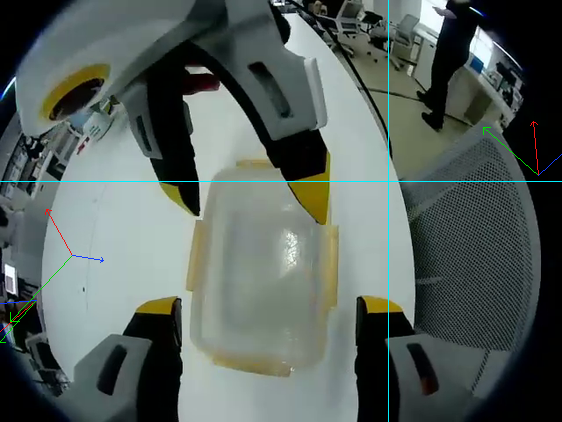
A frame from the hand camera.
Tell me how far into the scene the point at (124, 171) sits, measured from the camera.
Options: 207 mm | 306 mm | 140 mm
306 mm
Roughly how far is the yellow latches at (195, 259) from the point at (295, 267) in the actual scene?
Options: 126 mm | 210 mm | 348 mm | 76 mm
126 mm
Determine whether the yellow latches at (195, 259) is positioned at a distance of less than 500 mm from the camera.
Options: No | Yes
Yes
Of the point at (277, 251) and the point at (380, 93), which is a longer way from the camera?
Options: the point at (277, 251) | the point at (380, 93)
the point at (380, 93)
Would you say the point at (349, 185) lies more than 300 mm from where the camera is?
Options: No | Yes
No
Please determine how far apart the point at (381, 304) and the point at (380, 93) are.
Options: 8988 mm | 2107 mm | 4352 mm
2107 mm
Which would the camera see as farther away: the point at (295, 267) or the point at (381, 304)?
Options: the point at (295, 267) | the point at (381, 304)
the point at (295, 267)
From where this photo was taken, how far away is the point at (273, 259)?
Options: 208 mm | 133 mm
208 mm
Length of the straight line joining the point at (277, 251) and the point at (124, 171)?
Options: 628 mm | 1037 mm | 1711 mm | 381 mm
381 mm
